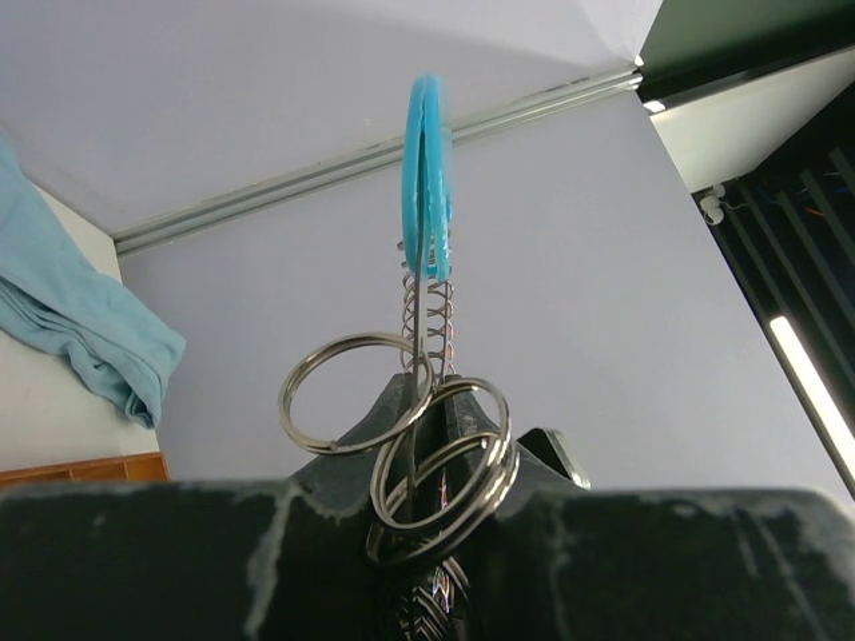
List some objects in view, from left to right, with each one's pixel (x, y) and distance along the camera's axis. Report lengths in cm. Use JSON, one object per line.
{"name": "light blue cloth", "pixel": [52, 299], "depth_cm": 53.3}
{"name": "brown wooden tray", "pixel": [151, 466], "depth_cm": 59.9}
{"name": "fluorescent tube light", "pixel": [810, 379], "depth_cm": 225.1}

